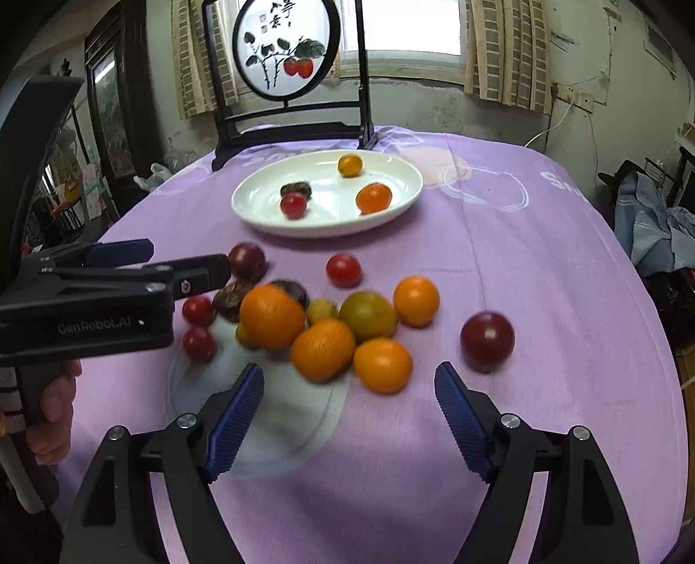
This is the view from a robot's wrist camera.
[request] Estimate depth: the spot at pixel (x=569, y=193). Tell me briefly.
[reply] 36 centimetres.
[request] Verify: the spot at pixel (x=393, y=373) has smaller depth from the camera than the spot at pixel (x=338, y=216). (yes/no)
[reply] Yes.
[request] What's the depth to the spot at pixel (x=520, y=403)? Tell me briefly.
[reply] Estimated at 15 centimetres.
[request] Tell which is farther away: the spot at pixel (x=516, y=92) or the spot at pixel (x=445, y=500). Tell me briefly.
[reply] The spot at pixel (x=516, y=92), I'd say.
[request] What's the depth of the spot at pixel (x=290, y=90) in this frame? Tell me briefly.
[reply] 45 centimetres or so.
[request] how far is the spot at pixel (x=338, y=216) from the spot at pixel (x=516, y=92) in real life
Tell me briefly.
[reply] ~88 centimetres
